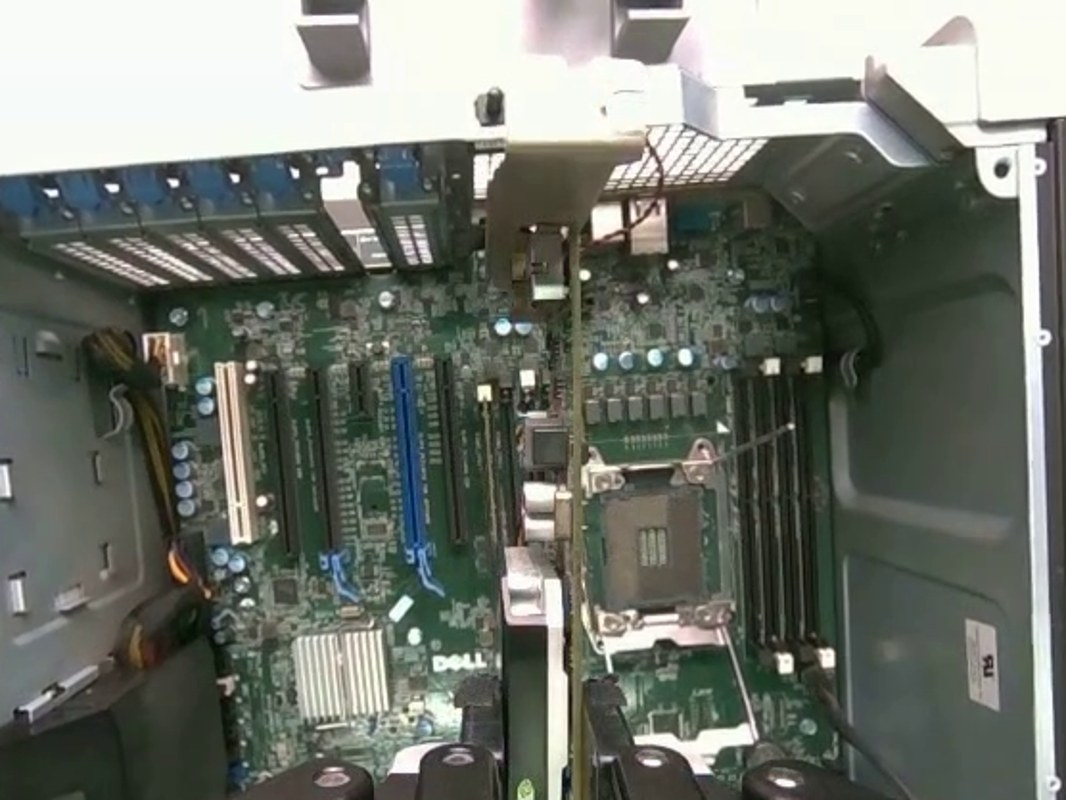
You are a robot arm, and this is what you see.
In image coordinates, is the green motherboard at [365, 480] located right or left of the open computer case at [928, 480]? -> left
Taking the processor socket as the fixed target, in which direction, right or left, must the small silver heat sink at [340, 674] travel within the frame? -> right
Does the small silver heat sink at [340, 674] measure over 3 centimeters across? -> yes
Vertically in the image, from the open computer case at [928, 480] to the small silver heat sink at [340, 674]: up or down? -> down
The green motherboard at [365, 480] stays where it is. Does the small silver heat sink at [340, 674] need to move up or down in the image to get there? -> up
